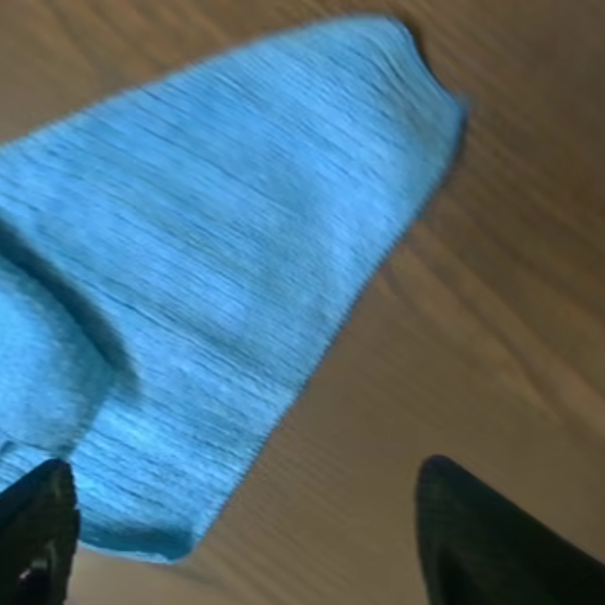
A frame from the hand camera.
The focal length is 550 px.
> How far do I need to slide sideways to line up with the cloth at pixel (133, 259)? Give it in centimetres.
Something like 5.4 centimetres left.
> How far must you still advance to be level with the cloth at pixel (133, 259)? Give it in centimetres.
Estimated 18.4 centimetres.
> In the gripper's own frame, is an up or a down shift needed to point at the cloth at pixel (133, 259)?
It's down in the gripper's frame.
